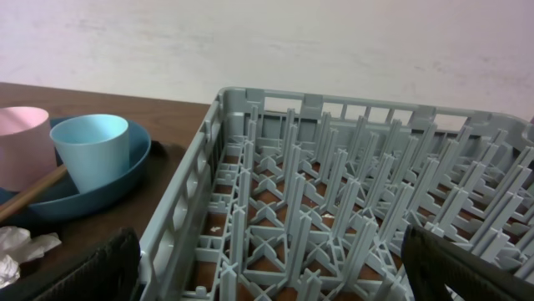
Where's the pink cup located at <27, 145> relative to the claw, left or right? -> Pretty sure it's left.
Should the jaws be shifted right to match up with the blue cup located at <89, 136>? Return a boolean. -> False
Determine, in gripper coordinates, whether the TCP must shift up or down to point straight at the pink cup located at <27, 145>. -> For pointing at the pink cup located at <27, 145>, the required vertical shift in the end effector's frame is down.
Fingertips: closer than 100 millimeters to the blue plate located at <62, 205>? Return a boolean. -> False
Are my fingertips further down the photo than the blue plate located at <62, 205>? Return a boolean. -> True.
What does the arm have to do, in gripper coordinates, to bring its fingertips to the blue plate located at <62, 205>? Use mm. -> Move 199 millimeters left, 88 millimeters down and 143 millimeters forward.
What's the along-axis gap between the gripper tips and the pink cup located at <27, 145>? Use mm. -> Approx. 191 millimeters.
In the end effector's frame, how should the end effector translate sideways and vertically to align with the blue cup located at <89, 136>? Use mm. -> To line the gripper up with the blue cup located at <89, 136> in its own frame, it should move 211 millimeters left and 49 millimeters down.
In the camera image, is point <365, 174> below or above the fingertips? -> In the camera image, point <365, 174> is above the fingertips.
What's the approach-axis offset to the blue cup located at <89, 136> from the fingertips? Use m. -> About 0.23 meters.
